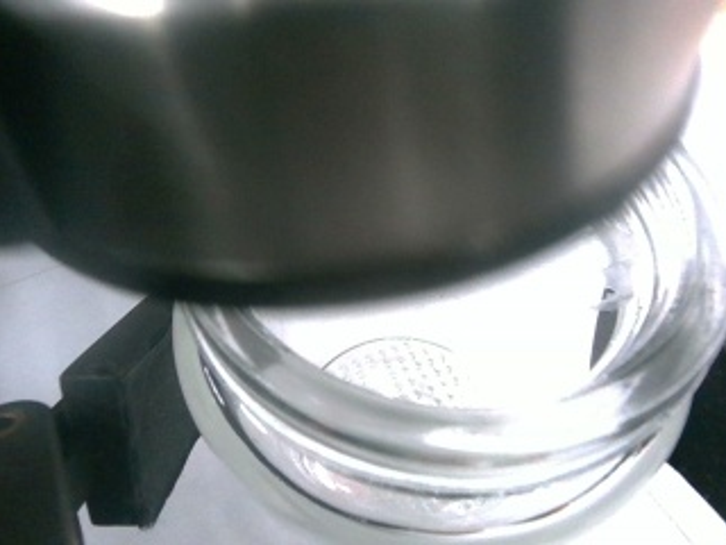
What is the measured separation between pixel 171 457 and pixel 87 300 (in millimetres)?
170

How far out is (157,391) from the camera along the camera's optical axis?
0.07 m

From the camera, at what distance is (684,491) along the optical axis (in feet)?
0.54

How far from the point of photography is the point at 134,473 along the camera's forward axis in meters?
0.07

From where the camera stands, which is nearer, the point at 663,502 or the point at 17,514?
the point at 17,514

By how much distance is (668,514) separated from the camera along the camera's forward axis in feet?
0.53

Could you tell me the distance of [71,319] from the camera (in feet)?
0.70

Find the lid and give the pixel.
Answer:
(343,137)

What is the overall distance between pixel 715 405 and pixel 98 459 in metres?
0.09

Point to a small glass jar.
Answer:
[457,432]

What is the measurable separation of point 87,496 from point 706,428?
0.09 metres

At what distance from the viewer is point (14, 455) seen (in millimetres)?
55

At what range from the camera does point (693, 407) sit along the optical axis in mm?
77

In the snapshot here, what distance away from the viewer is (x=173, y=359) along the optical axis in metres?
0.08

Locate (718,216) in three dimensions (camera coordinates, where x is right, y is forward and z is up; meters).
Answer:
(0.176, 0.240, 0.027)

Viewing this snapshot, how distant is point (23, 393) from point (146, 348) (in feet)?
0.53

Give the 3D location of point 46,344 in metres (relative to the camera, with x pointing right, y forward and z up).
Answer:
(-0.131, 0.205, -0.030)
